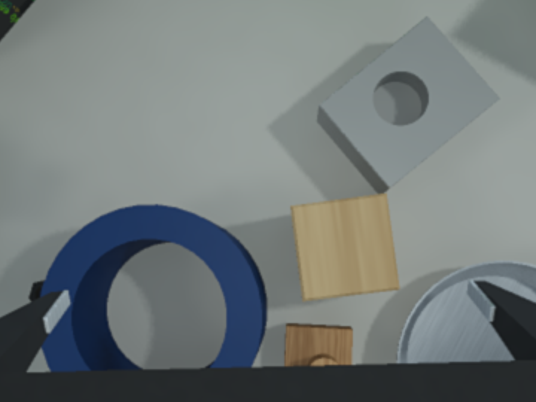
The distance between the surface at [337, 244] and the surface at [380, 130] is 6.5cm.
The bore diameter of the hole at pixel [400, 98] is 2.8cm.
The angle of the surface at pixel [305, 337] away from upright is 90 degrees.
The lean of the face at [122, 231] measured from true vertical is 90 degrees.
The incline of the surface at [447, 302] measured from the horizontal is 0 degrees.
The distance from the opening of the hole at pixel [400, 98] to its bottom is 1.6cm.
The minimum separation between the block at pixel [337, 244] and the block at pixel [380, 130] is 0.6cm.
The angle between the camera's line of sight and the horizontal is 83 degrees.
